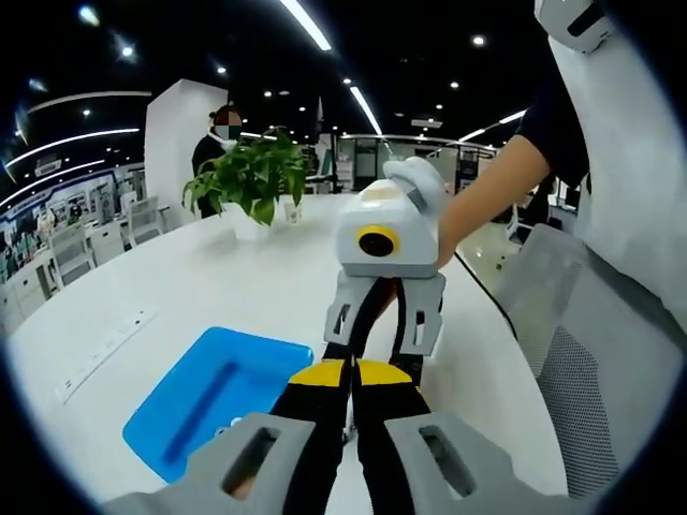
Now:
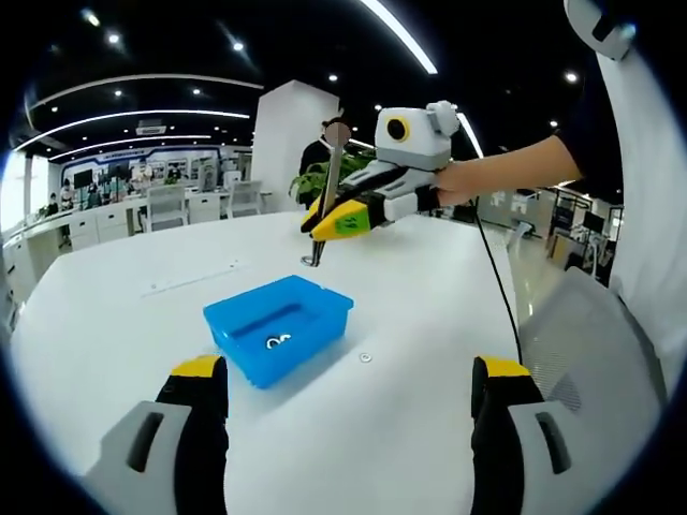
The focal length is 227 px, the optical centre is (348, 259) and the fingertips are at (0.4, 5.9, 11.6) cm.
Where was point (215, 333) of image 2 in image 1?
[148, 463]
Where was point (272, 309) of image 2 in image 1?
[201, 385]
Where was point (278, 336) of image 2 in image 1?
[227, 424]
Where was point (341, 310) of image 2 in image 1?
[294, 361]
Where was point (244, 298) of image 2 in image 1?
[164, 390]
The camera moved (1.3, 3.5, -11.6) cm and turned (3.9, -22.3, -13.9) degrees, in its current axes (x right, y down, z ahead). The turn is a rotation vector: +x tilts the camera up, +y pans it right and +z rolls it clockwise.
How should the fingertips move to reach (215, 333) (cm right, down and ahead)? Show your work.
Match in image 1: (148, 463)
Lens distortion: too large to triangulate
Depth ≈ 21.8 cm
Right of the camera ≈ -15.2 cm
Down from the camera ≈ 8.5 cm
Offset = (right, down, depth) − fingertips = (-15.2, 8.5, 21.8) − (0.4, 5.9, 11.6) = (-15.6, 2.6, 10.2) cm
Between the fingers? no
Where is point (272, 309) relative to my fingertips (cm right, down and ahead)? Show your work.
Match in image 1: (201, 385)
Lens distortion: too large to triangulate
Depth ≈ 32.8 cm
Right of the camera ≈ -11.6 cm
Down from the camera ≈ 7.7 cm
Offset = (right, down, depth) − fingertips = (-11.6, 7.7, 32.8) − (0.4, 5.9, 11.6) = (-12.0, 1.8, 21.2) cm
Between the fingers? no
